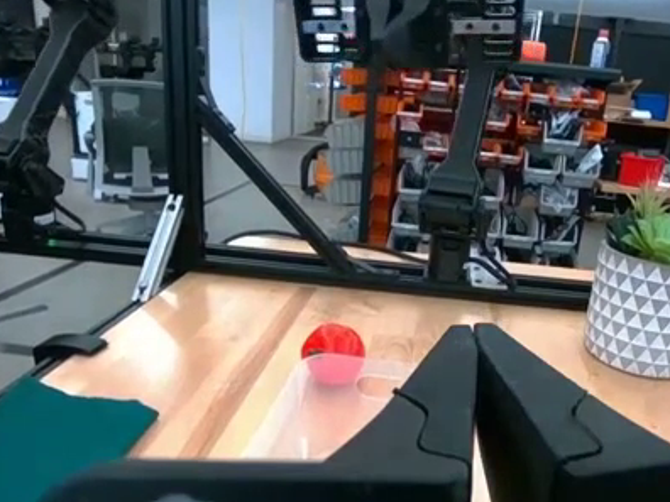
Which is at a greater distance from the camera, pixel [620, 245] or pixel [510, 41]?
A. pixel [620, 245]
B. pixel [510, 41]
A. pixel [620, 245]
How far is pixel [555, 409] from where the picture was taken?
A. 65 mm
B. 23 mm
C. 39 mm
A. 65 mm
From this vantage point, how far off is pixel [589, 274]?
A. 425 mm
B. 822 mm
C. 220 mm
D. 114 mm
B. 822 mm
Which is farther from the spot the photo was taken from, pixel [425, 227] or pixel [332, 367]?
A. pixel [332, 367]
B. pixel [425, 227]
B. pixel [425, 227]
